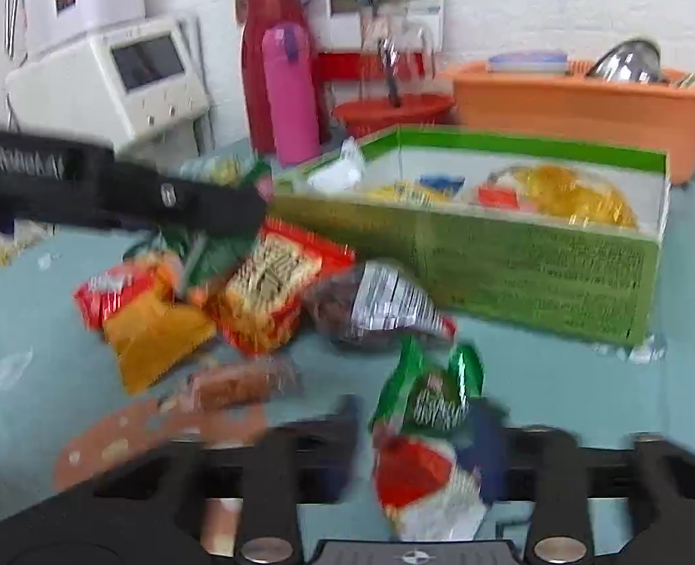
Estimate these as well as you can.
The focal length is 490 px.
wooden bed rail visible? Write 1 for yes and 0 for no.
0
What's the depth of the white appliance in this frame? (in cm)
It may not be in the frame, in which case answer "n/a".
74.5 cm.
